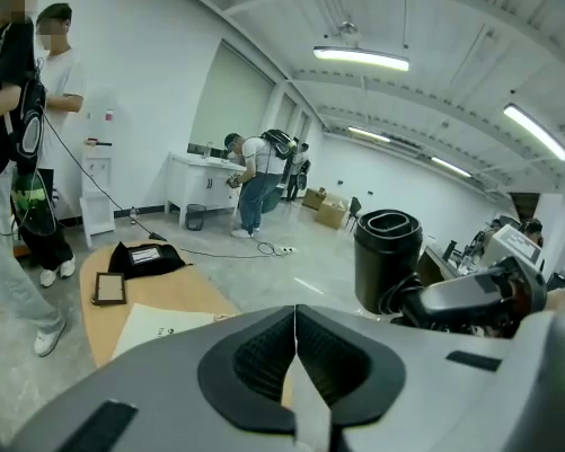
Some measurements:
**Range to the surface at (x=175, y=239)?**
Around 1.63m

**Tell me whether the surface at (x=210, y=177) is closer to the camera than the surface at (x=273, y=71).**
Yes

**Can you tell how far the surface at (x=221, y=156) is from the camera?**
Around 2.71m

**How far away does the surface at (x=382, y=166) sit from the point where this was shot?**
Around 4.31m

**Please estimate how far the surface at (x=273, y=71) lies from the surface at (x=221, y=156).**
Around 1.89m

